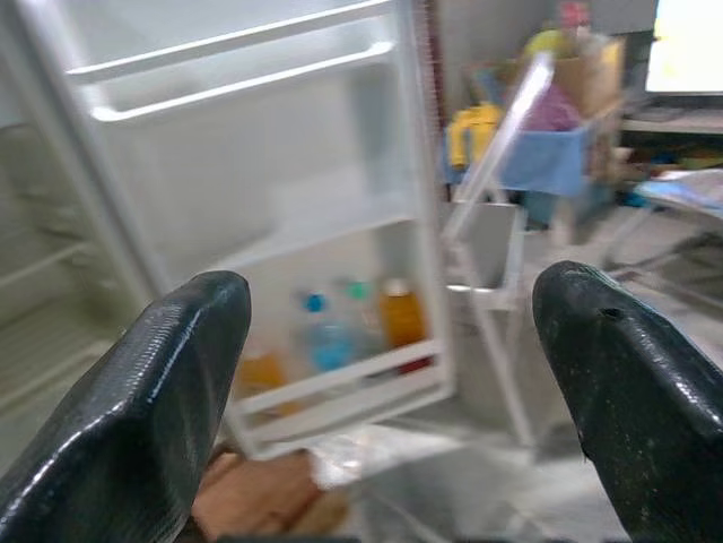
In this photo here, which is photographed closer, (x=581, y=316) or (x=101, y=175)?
(x=581, y=316)

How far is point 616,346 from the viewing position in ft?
0.23

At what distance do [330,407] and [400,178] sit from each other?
0.37m

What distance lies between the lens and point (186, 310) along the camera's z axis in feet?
0.24

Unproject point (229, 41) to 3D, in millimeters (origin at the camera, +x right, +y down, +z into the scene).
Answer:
(-135, -229, 456)

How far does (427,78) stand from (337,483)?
782 millimetres

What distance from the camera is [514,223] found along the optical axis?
977 mm

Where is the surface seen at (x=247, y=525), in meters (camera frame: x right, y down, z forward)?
(-0.197, 0.436, 0.770)

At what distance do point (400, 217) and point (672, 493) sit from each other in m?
0.54

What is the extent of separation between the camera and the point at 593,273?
88mm

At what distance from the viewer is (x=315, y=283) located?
0.66 meters

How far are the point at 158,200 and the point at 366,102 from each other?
0.907 feet

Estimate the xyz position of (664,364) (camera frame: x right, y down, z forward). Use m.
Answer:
(0.041, 0.013, 0.062)

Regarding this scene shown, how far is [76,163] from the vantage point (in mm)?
523

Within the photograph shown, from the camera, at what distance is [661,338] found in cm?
6.5

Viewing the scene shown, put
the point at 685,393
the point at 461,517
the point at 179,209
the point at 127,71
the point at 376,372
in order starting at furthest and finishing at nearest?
1. the point at 461,517
2. the point at 376,372
3. the point at 179,209
4. the point at 127,71
5. the point at 685,393

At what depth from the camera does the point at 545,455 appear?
905 millimetres

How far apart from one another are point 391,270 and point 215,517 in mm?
508

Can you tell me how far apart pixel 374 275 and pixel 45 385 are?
0.51 m

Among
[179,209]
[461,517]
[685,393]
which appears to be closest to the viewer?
[685,393]

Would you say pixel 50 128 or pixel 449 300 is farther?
pixel 449 300

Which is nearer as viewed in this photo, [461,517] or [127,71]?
[127,71]

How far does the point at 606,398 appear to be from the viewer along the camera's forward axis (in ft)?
0.24
